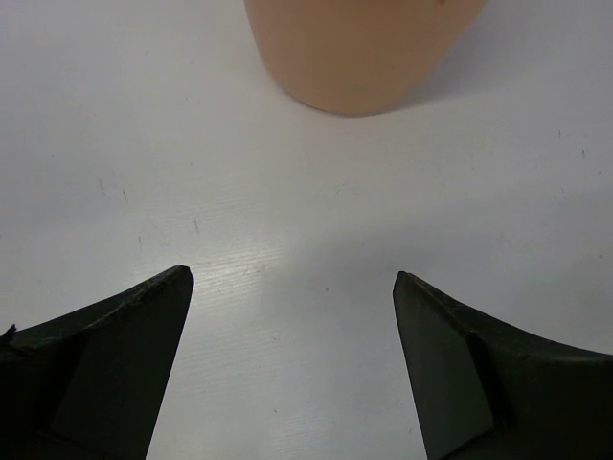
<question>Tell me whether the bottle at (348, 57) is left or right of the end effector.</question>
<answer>right</answer>
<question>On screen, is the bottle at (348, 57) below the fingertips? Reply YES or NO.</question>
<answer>NO</answer>
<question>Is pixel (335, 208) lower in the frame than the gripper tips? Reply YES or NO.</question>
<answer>NO</answer>
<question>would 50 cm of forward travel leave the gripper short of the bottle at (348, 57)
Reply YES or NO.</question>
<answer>NO</answer>
